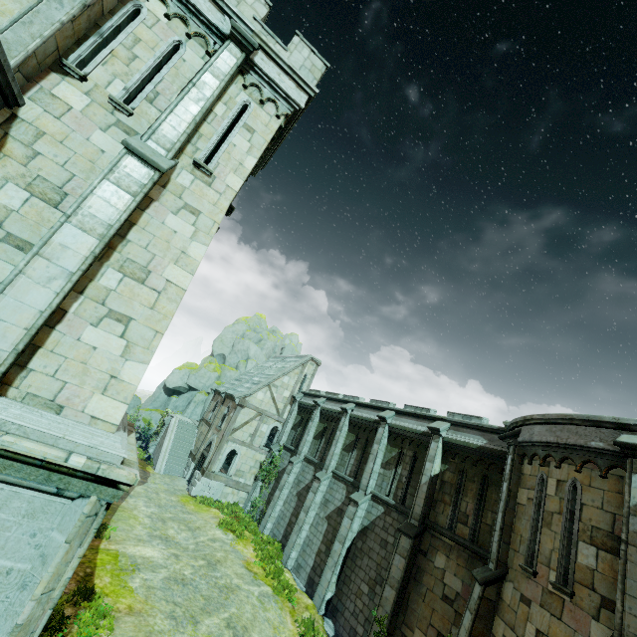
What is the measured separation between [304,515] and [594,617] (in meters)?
14.7

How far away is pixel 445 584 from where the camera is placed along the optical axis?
38.9ft

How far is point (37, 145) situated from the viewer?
237 inches

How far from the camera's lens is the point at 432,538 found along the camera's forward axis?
43.2 ft

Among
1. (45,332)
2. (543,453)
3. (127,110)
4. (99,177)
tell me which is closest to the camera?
(45,332)

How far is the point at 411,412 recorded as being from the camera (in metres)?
17.1

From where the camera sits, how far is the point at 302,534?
60.3 ft

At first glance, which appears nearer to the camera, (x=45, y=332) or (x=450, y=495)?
(x=45, y=332)

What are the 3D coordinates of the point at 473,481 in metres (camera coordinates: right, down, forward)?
(6.37, 6.70, 13.11)

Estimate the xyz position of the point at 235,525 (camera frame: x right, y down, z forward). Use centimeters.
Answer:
(-517, 1285, 1981)

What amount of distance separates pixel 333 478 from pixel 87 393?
17.0 meters

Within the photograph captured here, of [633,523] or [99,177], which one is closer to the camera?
[99,177]

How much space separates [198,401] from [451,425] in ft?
100

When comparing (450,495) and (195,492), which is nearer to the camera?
(450,495)

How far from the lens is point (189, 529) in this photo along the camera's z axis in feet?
58.4

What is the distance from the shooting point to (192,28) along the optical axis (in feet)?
25.8

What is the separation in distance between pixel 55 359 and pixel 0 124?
4382 millimetres

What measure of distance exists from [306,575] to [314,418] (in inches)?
367

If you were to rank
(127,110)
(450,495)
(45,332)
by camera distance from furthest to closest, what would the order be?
(450,495) → (127,110) → (45,332)

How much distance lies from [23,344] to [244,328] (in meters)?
41.0

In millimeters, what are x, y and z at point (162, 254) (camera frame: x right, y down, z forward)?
(-3358, -1384, 6867)

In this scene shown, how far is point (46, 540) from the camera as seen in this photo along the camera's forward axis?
5.10m

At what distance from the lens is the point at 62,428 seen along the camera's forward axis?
5340mm
